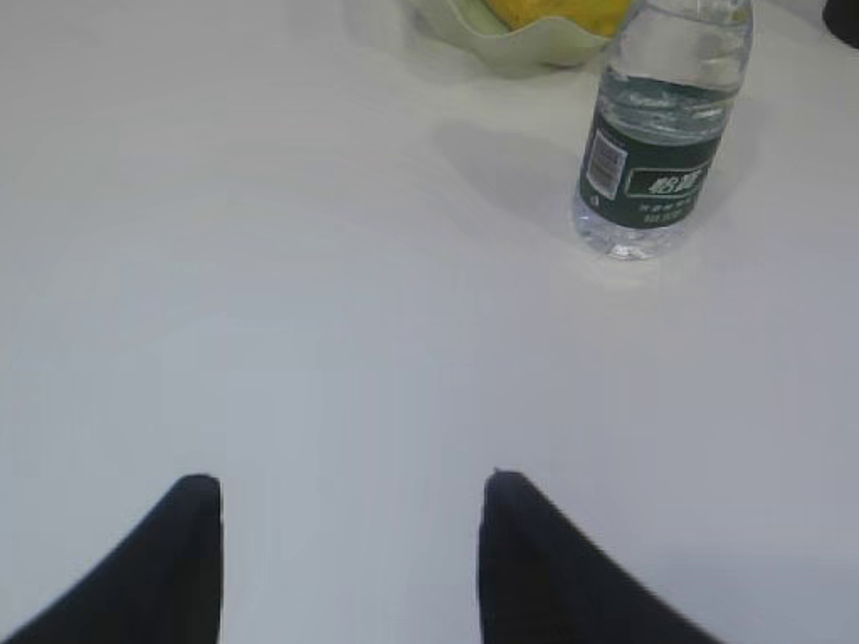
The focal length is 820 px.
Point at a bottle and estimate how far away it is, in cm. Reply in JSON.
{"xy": [679, 52], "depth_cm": 34.3}
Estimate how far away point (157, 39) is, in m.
0.582
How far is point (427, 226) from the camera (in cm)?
45.9
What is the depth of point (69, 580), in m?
0.346
